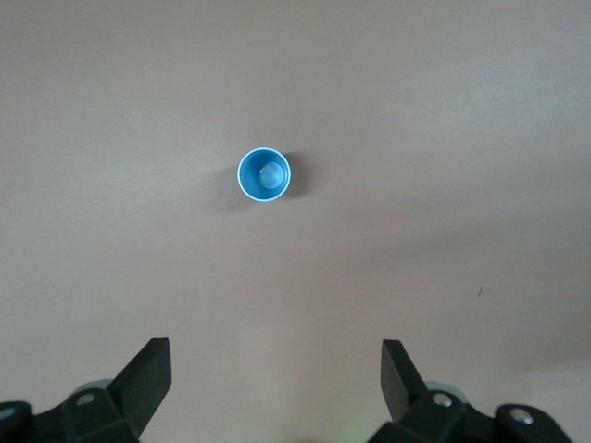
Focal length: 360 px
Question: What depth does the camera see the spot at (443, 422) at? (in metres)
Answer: That's 0.094 metres.

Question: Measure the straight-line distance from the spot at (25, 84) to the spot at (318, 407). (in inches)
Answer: Looks like 30.4 inches.

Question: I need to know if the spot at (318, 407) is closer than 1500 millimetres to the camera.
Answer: yes

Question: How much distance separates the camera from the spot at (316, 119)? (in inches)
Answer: 24.1 inches.

